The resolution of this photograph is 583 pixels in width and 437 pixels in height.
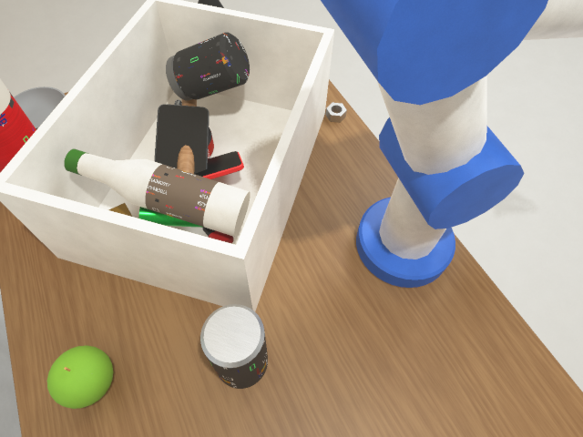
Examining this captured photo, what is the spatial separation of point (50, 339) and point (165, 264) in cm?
19.7

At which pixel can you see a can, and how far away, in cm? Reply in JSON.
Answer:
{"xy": [235, 345], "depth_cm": 42.0}

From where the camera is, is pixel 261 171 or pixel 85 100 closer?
pixel 85 100

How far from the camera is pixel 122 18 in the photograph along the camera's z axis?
1988mm

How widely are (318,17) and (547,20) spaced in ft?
6.239

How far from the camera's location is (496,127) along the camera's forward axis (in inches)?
64.86

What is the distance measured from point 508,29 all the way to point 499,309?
0.440 metres

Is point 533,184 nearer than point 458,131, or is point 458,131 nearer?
point 458,131

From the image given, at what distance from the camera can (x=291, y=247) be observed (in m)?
0.619

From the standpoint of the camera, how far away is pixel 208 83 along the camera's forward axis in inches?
24.90

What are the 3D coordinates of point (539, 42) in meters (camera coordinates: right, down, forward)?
(1.160, -0.824, 1.945)

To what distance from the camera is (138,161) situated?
51.4 centimetres

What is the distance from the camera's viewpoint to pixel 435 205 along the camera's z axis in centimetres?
40.7

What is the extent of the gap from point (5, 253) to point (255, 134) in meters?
0.425

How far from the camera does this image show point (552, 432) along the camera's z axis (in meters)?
0.493

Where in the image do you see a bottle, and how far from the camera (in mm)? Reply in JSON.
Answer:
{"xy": [167, 190], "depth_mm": 499}

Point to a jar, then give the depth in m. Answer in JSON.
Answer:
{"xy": [208, 67], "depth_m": 0.615}

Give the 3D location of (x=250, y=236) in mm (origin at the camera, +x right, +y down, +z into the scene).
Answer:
(-42, 18, 433)

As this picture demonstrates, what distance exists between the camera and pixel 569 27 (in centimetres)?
34.2

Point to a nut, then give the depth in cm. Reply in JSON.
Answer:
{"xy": [338, 115], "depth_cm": 74.3}

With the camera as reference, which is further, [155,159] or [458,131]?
[155,159]
